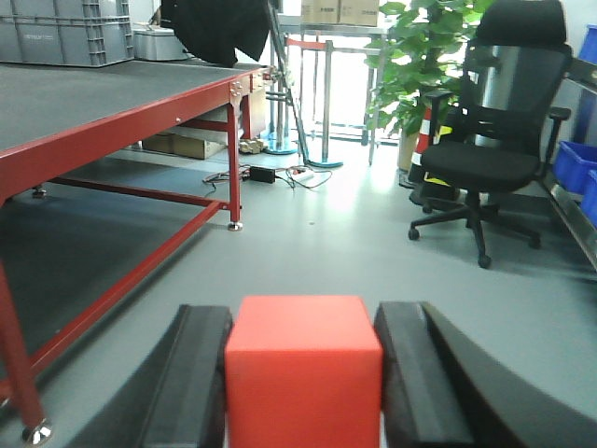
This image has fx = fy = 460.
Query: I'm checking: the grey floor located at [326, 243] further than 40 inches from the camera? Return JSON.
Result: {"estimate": true}
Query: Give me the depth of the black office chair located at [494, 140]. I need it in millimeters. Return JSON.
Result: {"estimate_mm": 2400}
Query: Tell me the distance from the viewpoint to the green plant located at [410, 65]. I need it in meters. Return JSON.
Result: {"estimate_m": 2.935}
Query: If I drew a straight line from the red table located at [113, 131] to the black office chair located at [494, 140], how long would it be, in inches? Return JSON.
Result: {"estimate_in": 73.5}
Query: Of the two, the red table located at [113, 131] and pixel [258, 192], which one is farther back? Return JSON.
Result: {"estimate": "pixel [258, 192]"}
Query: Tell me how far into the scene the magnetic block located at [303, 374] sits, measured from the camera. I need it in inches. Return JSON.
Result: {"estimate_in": 3.6}
